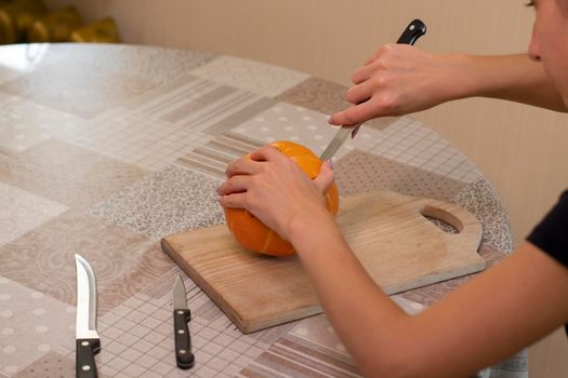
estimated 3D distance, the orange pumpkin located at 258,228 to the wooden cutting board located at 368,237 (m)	0.16
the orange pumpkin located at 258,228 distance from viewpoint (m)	1.60
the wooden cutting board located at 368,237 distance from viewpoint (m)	1.70
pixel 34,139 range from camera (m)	1.93
